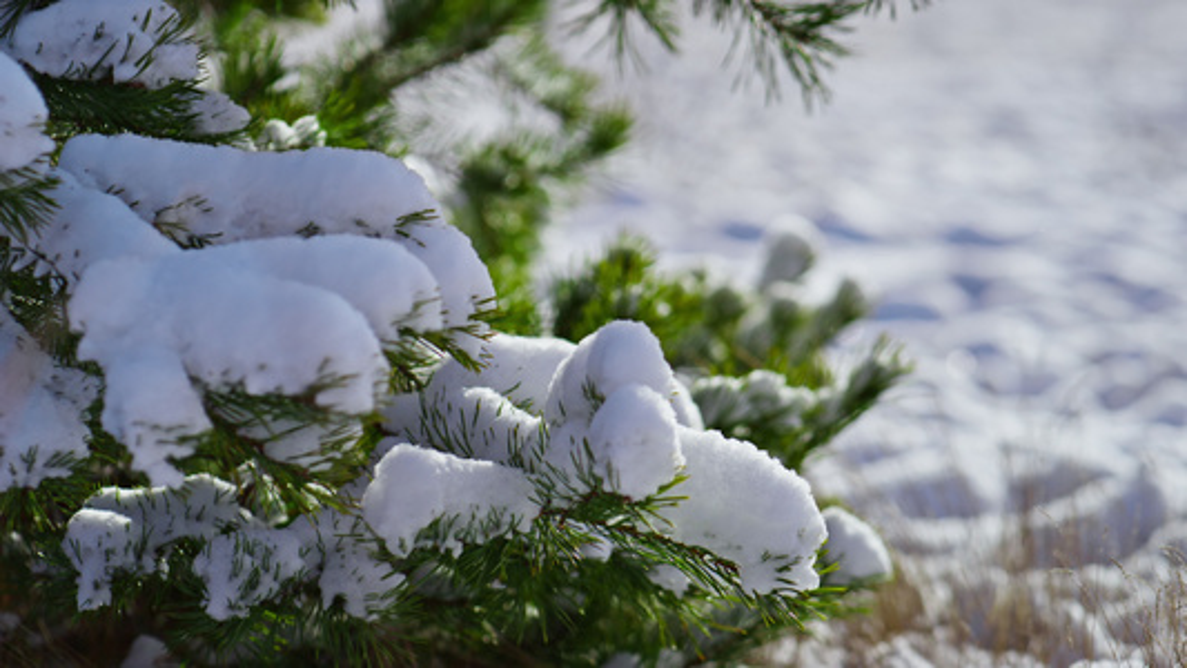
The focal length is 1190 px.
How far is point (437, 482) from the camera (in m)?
0.723
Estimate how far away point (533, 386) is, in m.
0.850
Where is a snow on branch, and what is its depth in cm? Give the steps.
Pixel: (243, 279)
Edges: (30, 257), (484, 270)
Apparent span = sqrt((484 - 30)**2 + (270 - 257)**2) = 454 px
True span ~ 24.7 cm
Distance = focal length * true span / apparent span = 1190 * 24.7 / 454 = 64.7 cm
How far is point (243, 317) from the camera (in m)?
0.617
